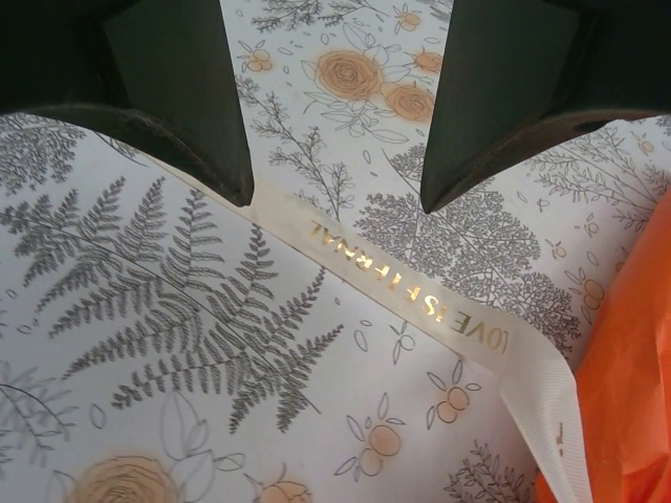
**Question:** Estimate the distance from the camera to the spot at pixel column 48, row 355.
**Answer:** It's roughly 159 mm from the lens.

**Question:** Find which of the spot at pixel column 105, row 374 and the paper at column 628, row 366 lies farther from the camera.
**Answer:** It's the spot at pixel column 105, row 374.

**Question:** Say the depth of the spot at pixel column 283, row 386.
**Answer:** It's 168 mm away.

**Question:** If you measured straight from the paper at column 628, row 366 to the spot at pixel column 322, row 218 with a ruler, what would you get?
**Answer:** I get 134 mm.

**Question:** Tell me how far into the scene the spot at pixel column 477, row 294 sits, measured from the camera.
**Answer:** It's 197 mm away.

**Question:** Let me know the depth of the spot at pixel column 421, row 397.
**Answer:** Around 174 mm.

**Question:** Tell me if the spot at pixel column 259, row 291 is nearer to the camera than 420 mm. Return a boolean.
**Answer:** True

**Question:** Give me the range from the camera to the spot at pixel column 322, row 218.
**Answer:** Approximately 201 mm.

